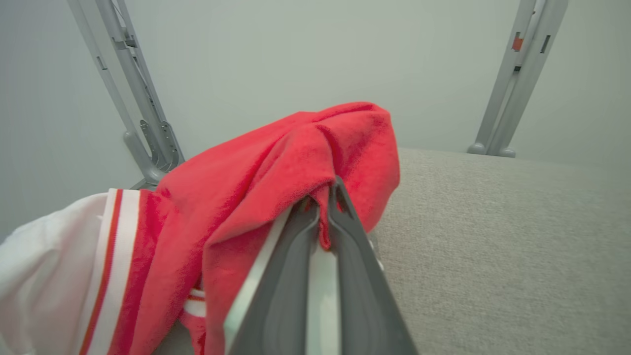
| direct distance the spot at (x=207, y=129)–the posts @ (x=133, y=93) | 9.4in. |
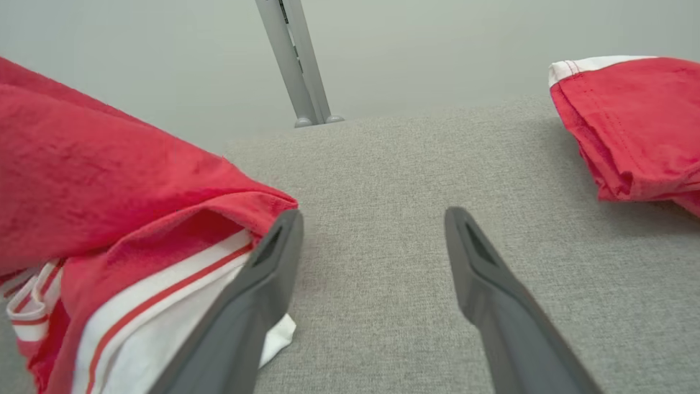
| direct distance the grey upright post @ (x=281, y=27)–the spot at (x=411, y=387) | 24.8in. |
